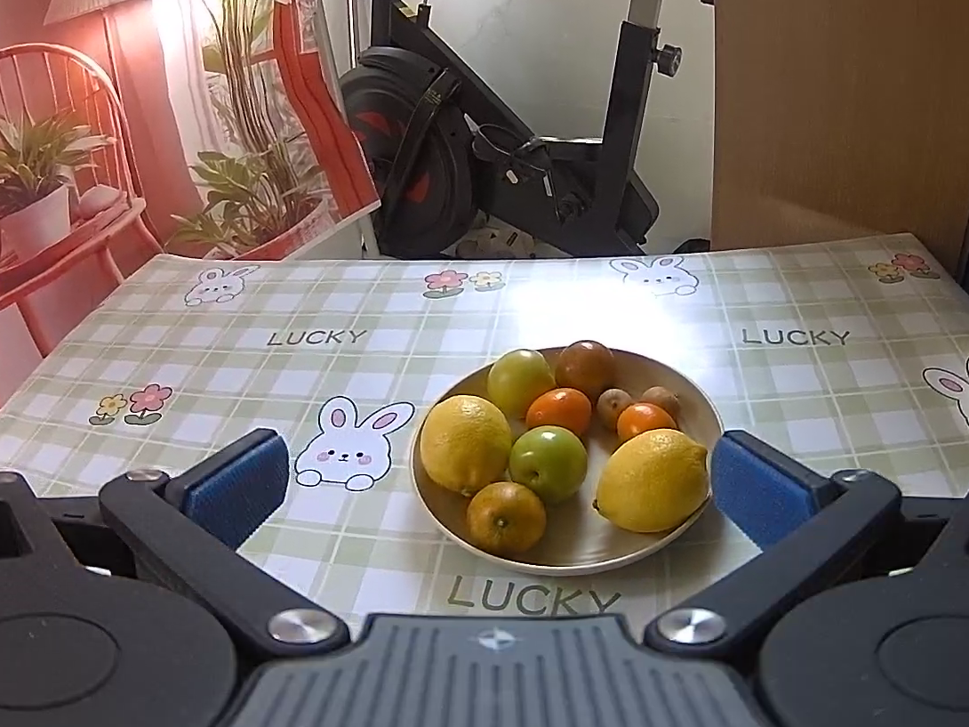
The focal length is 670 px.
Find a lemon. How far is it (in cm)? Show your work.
Position in the image: (463, 449)
Endpoints: (450, 488), (480, 397)
Size in pixels = √((480 − 450)² + (488 − 397)²) = 96 px
Real size ≈ 5.7 cm
Depth = focal length × real size / size in pixels = 670 × 5.7 / 96 = 39.8 cm
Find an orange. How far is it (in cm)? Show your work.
Position in the image: (567, 406)
Endpoints: (530, 405), (591, 414)
Size in pixels = √((591 − 530)² + (414 − 405)²) = 62 px
Real size ≈ 3.8 cm
Depth = focal length × real size / size in pixels = 670 × 3.8 / 62 = 41.1 cm
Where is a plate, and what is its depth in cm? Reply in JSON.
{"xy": [581, 542], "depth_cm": 35.0}
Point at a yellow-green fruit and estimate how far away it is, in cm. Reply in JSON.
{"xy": [656, 473], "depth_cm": 32.9}
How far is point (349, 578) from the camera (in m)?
0.347
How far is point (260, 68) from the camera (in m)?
1.224
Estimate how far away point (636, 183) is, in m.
1.203
